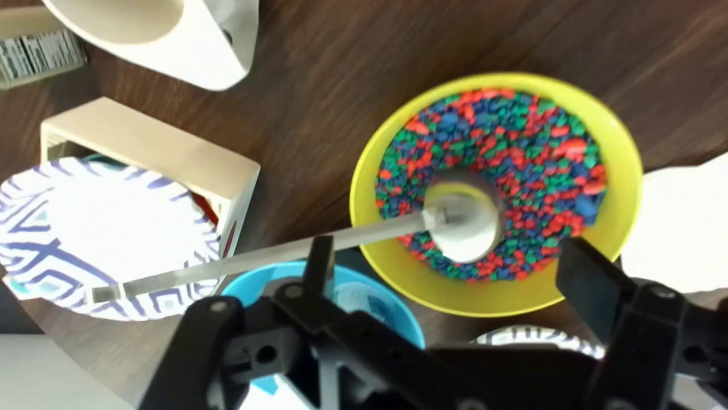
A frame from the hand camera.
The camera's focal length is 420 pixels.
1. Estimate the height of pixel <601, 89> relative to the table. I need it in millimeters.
0
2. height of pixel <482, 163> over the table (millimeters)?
29
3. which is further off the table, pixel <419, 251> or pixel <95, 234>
pixel <95, 234>
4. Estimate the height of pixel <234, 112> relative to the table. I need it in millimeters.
0
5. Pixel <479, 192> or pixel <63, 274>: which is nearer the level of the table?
pixel <479, 192>
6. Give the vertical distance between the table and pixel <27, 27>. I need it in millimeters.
44
